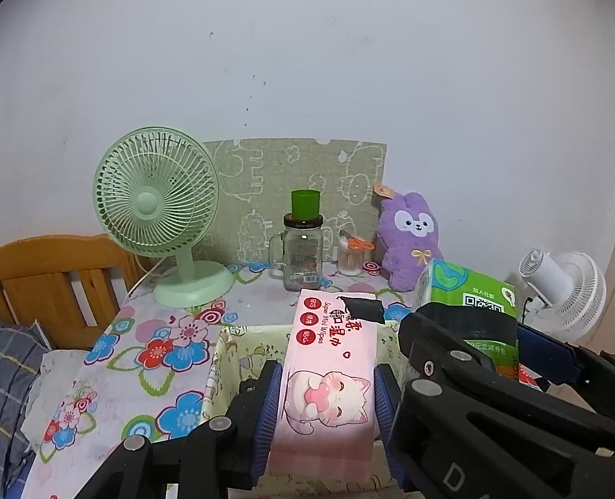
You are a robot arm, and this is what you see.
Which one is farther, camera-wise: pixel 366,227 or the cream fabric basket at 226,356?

pixel 366,227

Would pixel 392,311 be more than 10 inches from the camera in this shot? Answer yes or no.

Yes

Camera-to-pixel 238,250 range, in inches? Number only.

26.9

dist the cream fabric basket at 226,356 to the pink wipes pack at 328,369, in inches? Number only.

7.7

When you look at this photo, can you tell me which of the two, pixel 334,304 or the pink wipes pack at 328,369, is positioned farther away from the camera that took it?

pixel 334,304

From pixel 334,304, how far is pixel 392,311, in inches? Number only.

15.7

